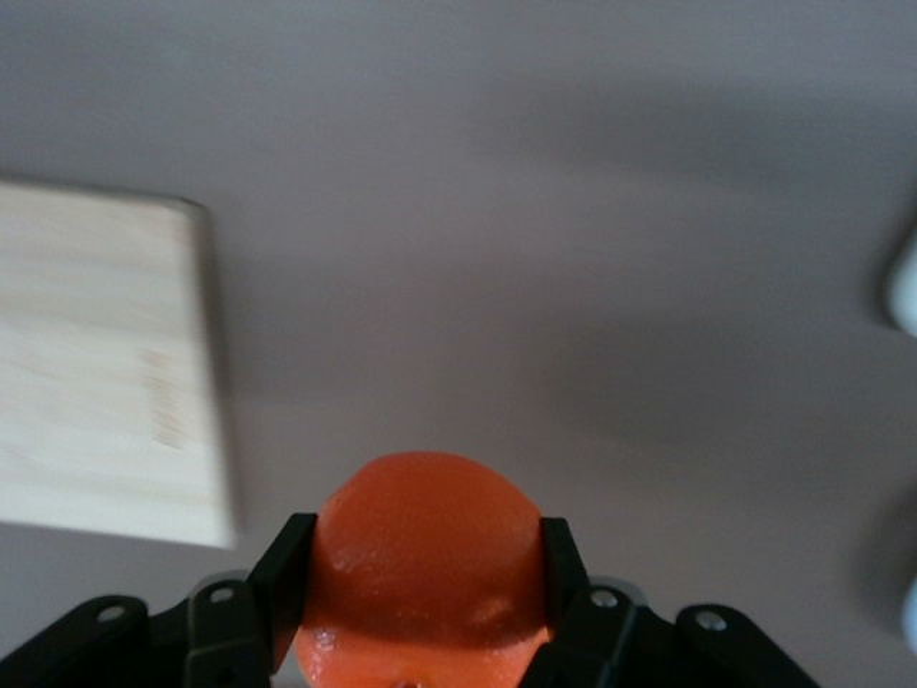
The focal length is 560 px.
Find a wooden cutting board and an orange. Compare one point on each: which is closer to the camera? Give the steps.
Wooden cutting board: at (112, 447), depth: about 34.6 cm
Orange: at (424, 598), depth: about 12.1 cm
Depths: 12.1 < 34.6
Closer to the camera: orange
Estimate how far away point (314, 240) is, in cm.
28.8
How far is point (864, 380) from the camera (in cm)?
31.7
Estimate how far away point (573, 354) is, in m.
0.315
